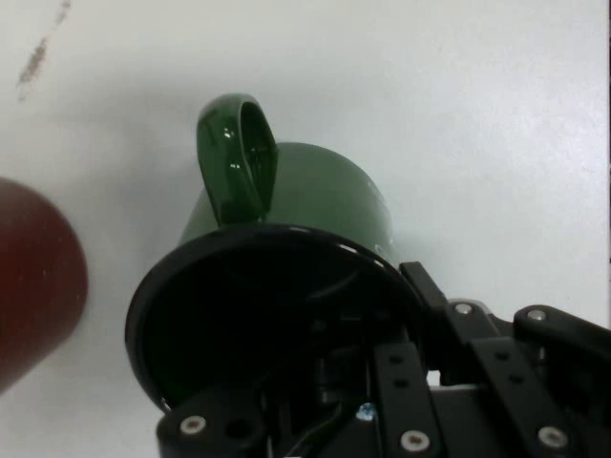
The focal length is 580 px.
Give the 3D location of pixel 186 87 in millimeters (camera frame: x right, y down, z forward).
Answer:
(-49, -58, 237)

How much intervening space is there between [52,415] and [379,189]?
0.184 meters

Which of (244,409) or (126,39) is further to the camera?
(126,39)

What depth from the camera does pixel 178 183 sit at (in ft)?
0.803

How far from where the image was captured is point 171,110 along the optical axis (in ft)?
0.785

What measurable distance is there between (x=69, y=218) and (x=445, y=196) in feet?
0.525

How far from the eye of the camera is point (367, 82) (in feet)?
0.771

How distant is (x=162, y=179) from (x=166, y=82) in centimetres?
4.0

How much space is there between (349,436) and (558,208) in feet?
0.590

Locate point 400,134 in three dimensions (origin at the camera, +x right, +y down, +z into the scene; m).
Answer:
(0.039, -0.039, 0.239)

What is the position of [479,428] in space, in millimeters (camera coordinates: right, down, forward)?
(31, 36, 104)

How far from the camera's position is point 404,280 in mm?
157

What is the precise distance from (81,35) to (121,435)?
179mm

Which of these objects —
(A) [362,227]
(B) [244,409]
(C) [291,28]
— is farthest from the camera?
(C) [291,28]

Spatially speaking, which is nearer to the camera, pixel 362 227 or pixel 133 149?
pixel 362 227

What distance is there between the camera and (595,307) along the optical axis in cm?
25.8

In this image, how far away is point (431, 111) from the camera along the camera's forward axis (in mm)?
237

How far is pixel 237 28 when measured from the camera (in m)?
0.233

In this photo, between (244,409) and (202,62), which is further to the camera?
(202,62)

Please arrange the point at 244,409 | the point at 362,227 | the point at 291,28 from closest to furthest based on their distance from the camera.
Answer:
the point at 244,409
the point at 362,227
the point at 291,28

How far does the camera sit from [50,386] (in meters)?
0.267

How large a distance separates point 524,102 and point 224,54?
0.123 m

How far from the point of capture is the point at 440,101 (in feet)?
0.774
